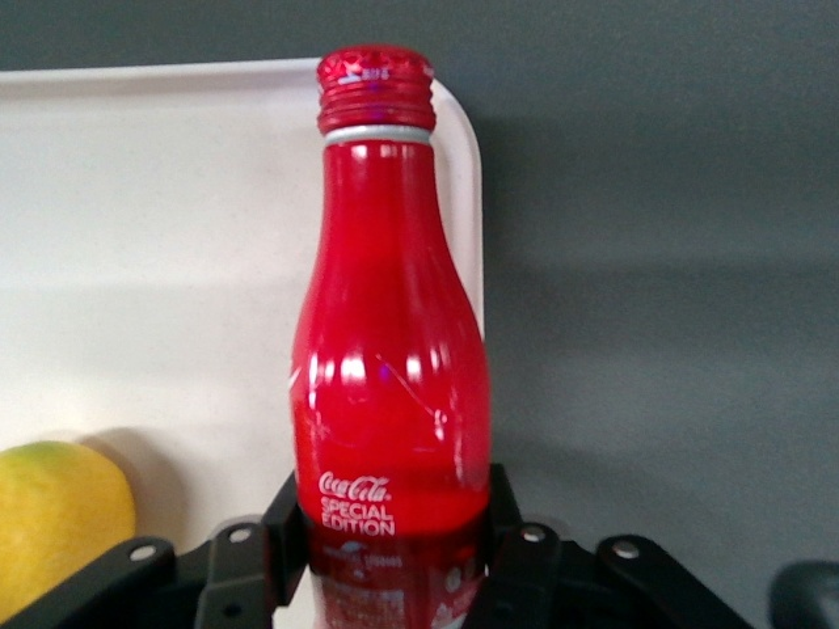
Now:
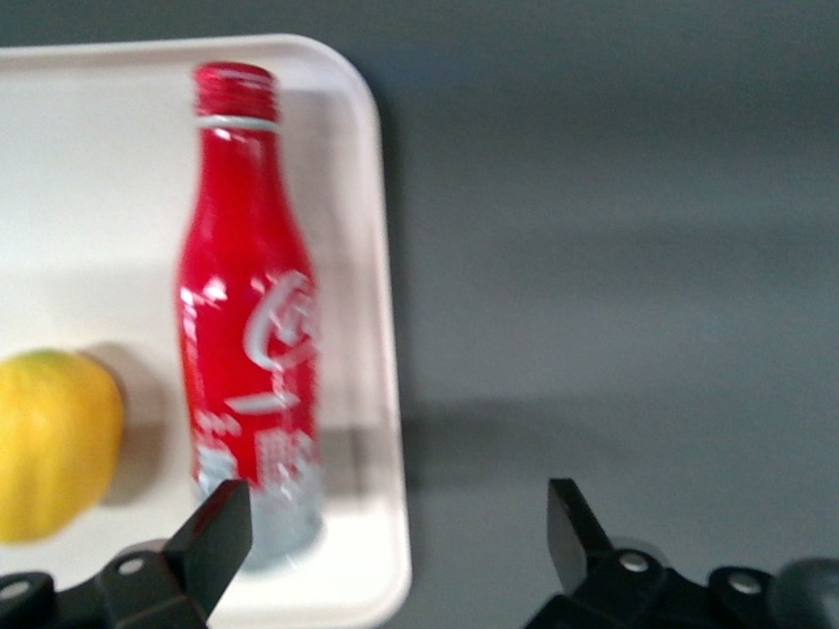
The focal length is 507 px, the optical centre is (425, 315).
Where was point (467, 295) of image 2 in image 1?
[579, 384]
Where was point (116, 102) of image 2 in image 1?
[153, 137]
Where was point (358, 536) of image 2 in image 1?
out of view
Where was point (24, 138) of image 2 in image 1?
[42, 178]
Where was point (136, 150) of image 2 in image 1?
[174, 194]
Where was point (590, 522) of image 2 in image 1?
on the gripper
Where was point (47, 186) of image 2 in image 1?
[65, 236]
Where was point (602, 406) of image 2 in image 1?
[751, 533]
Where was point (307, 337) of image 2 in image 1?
moved
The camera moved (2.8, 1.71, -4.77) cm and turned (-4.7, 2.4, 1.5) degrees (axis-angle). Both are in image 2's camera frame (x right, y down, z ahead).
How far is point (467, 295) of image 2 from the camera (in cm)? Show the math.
Match in image 1: (579, 384)
Lens distortion: small
Corrected for the turn = (579, 384) rotated by (4.7, -2.4, -1.5) degrees = (556, 338)
Disparity in x = 556 - 467 = 89 px
Pixels from centre = 556 - 425 = 131 px
Depth = (focal length * move right - pixels from centre * move ahead) / disparity = (507 * 2.8 - 131 * (-4.77)) / 89 = (1419.6 - (-624.87)) / 89 = 2044.47 / 89 = 23.0 cm
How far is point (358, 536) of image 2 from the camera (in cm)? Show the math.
Match in image 1: out of view, so can't triangulate
Depth: about 24.6 cm
